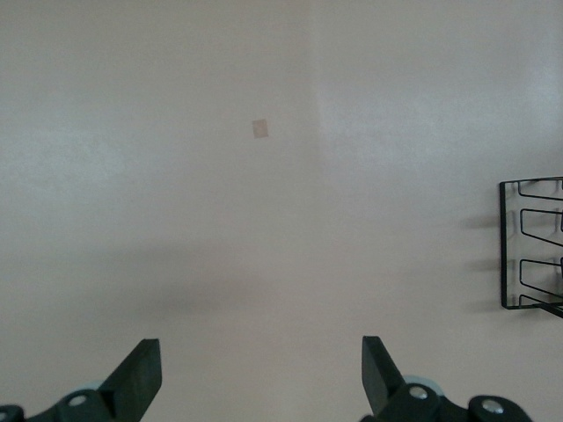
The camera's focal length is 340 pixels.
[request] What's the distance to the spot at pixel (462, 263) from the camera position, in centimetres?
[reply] 59.4
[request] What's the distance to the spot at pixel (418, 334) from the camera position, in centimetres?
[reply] 60.6
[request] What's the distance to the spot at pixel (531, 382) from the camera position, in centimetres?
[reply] 61.4
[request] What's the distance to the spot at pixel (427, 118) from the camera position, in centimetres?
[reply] 57.3
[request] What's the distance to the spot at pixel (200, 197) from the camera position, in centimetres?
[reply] 58.3
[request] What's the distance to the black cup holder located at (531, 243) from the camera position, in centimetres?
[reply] 59.1
